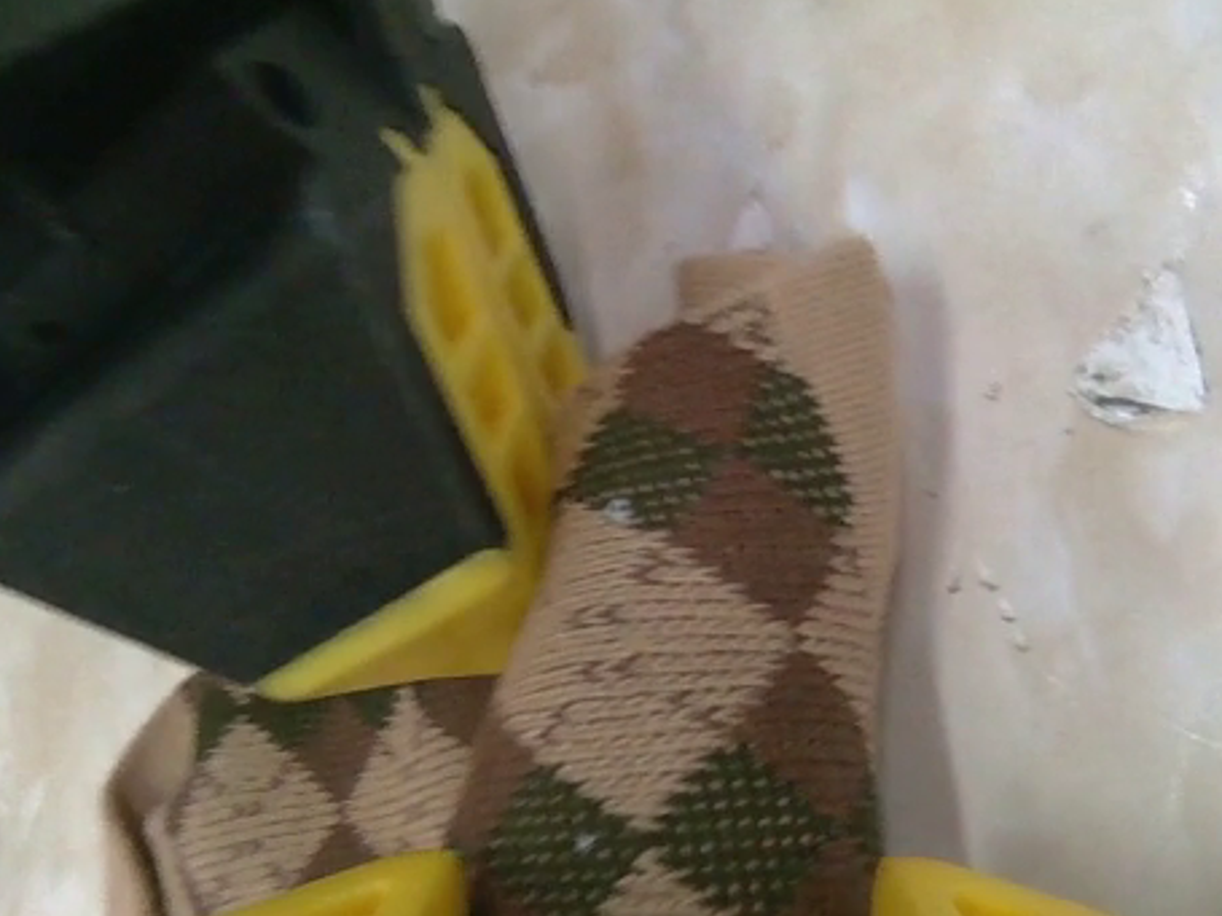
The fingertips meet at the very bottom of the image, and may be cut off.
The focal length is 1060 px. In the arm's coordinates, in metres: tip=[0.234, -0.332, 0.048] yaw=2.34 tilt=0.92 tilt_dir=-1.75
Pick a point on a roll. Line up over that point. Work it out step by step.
Roll: at (710, 756)
Spot straight below the gripper: (670, 907)
Error right in the picture ~ 0.005 m
Error up in the picture ~ 0.013 m
Picture right, in the arm's axes = (cos(yaw), sin(yaw)) = (cos(2.34), sin(2.34)) = (-0.696, 0.718)
Picture up, in the arm's axes = (-sin(yaw), cos(yaw)) = (-0.718, -0.696)
Move = error right * picture right + error up * picture up = 0.005 * (-0.696, 0.718) + 0.013 * (-0.718, -0.696) = (-0.013, -0.005) m
Target = tip + move = (0.234, -0.332) + (-0.013, -0.005) = (0.221, -0.337) m
Distance to move = sqrt((-0.013)**2 + (-0.005)**2) = 0.014 m
Lined up before moving (within 0.02 m)? 0.014 < 0.02, so yes
